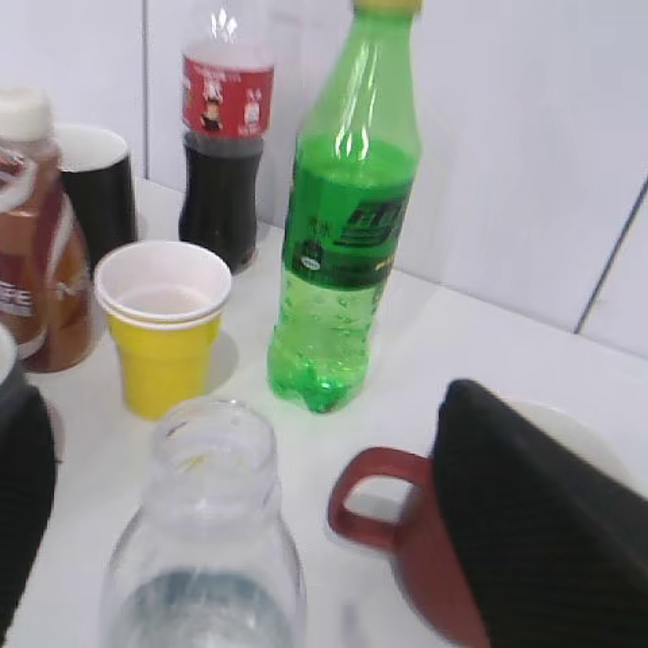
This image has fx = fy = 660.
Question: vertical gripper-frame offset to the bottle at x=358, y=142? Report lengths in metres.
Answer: up: 0.016

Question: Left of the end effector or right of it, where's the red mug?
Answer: right

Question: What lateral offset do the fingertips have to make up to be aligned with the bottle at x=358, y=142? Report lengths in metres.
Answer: right: 0.051

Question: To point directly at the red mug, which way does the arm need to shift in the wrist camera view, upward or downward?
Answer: down

